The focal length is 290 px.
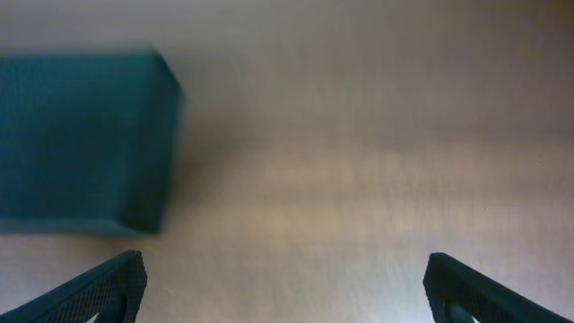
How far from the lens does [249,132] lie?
349 mm

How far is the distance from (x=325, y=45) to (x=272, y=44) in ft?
0.235

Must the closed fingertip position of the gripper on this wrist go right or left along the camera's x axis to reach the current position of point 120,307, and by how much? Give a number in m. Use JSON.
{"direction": "left", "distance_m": 0.047}

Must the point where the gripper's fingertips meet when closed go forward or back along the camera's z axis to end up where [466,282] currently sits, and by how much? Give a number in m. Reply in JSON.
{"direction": "back", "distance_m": 0.021}

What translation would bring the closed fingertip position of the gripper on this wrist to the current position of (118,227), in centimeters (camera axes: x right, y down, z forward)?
(-14.2, 2.3, 15.4)

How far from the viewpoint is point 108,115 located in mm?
270

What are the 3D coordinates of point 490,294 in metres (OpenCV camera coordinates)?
(0.047, 0.031, 0.066)

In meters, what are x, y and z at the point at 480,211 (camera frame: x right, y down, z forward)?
(0.204, 0.053, 0.300)

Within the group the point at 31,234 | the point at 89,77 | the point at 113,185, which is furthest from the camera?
the point at 31,234

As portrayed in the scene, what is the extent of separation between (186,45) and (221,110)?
124 mm

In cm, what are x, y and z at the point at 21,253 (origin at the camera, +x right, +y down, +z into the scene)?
(-28.5, 10.1, 31.2)

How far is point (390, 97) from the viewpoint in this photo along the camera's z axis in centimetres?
35.5

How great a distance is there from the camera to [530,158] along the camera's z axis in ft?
1.043

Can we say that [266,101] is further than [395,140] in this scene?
Yes

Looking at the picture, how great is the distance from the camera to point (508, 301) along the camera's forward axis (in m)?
0.063

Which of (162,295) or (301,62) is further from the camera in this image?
(301,62)

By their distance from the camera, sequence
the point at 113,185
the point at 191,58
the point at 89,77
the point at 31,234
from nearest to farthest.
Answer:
the point at 113,185 → the point at 89,77 → the point at 31,234 → the point at 191,58

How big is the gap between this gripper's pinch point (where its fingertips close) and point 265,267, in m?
0.212

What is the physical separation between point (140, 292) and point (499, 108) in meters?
0.404

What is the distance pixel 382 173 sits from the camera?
0.321 meters

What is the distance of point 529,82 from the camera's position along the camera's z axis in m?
0.352

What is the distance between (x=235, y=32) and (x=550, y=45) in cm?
41.3

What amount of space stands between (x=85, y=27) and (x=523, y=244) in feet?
2.040

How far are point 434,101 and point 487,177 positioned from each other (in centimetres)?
10.4

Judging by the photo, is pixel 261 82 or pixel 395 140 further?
pixel 261 82

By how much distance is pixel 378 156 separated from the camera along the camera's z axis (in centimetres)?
32.8

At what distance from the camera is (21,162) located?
25.5cm
